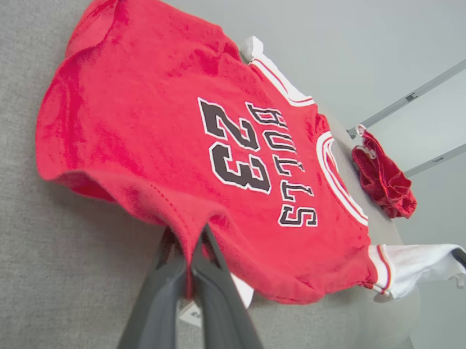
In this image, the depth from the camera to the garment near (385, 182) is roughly 18.7 inches.
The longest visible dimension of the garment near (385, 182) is 6.8 inches.
